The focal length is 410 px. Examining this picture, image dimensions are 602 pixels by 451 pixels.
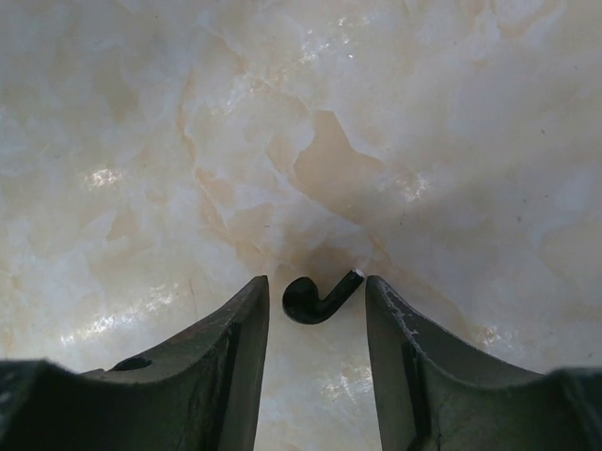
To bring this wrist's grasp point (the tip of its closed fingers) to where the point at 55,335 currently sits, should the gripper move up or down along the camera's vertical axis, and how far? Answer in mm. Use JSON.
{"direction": "down", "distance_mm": 34}

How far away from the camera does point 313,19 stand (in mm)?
144

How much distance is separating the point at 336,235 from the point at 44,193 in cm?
14.3

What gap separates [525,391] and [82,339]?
213 mm

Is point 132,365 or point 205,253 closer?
point 132,365

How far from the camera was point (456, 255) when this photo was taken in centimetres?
13.9

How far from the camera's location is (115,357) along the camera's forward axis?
0.651 feet

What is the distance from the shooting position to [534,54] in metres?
0.122

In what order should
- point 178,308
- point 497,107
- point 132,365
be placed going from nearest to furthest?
point 132,365 → point 497,107 → point 178,308

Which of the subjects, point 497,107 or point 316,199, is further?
point 316,199

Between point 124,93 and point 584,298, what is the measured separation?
0.191 metres

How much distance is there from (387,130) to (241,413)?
0.100 metres

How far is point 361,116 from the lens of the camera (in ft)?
0.470

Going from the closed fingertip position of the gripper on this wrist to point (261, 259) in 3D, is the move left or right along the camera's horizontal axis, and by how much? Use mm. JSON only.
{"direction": "left", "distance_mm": 22}

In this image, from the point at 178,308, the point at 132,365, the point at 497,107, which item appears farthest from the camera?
the point at 178,308

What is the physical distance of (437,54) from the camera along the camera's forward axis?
0.433ft

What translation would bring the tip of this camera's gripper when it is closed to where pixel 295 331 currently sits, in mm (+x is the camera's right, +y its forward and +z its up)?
(-8, 15, -21)

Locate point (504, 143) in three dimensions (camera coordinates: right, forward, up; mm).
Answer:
(67, 129, 27)

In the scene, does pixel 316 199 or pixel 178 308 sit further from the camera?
pixel 178 308

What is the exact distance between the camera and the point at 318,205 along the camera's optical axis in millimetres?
153

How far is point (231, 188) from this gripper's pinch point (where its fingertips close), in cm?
5.2

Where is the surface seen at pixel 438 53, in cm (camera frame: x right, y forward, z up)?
(4.6, 13.2, 5.7)

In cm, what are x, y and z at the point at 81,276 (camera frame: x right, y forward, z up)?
(-10.3, 19.8, -2.4)

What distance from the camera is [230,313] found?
104 millimetres

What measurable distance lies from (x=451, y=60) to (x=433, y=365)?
103mm

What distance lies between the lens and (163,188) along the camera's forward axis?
17.6 cm

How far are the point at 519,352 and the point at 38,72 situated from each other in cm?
23.1
